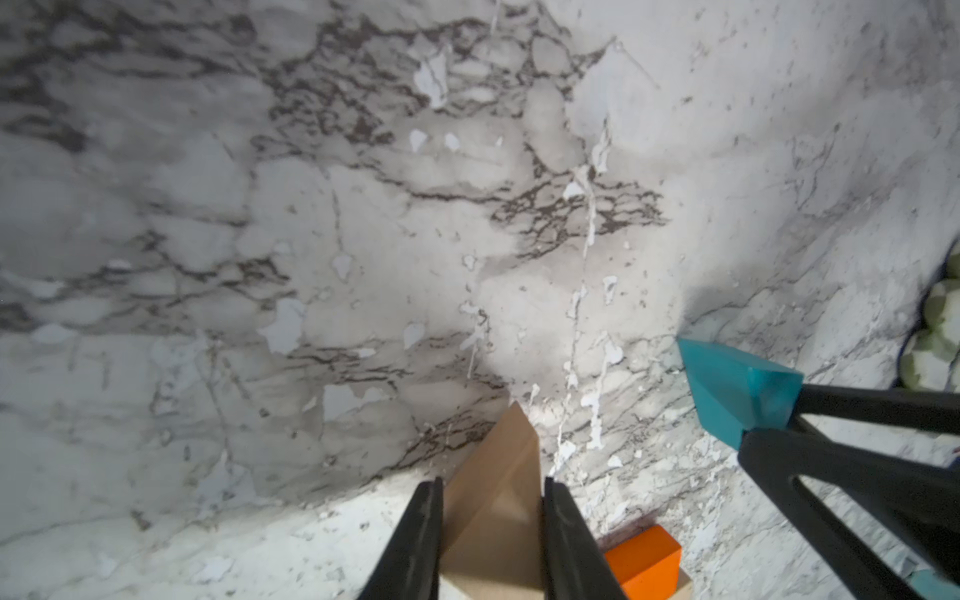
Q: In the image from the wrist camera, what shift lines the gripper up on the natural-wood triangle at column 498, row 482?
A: Right by 0.1 inches and up by 0.6 inches.
